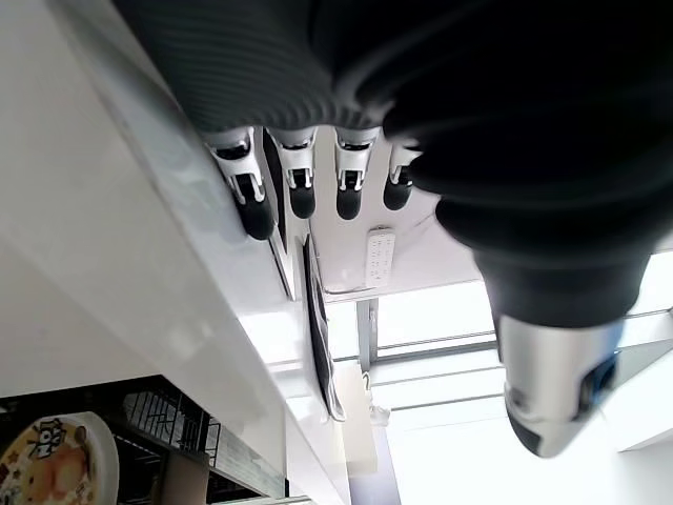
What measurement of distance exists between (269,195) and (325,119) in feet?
0.606

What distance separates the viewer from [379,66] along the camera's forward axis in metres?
0.060

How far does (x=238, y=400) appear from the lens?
19.3 centimetres

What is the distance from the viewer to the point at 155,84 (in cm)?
8.5

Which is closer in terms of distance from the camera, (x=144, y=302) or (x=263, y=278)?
(x=144, y=302)

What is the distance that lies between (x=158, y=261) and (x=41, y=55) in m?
0.057

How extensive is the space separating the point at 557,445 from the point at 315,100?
0.423 feet

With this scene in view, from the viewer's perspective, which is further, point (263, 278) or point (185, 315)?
point (263, 278)

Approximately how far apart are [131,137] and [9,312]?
21.8cm

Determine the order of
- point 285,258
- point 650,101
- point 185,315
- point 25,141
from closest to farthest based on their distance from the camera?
point 650,101 < point 25,141 < point 185,315 < point 285,258

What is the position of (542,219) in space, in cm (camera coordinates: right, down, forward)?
(3.8, -1.0, 6.3)

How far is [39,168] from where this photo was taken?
0.258ft

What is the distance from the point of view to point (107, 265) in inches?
4.03

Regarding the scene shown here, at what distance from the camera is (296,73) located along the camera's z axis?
7.0cm

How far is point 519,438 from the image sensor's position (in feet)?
0.392

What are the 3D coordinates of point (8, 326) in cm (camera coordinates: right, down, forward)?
(-22.6, 3.9, 21.9)

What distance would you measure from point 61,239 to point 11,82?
1.65 inches

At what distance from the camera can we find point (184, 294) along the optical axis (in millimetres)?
118

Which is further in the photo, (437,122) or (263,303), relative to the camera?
(263,303)

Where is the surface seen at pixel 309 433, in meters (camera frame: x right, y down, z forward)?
(-0.030, 0.142, 0.283)

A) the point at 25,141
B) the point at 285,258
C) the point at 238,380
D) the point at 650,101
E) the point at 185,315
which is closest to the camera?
the point at 650,101

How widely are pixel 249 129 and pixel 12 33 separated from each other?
53 millimetres

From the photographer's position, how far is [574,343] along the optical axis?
0.078 metres
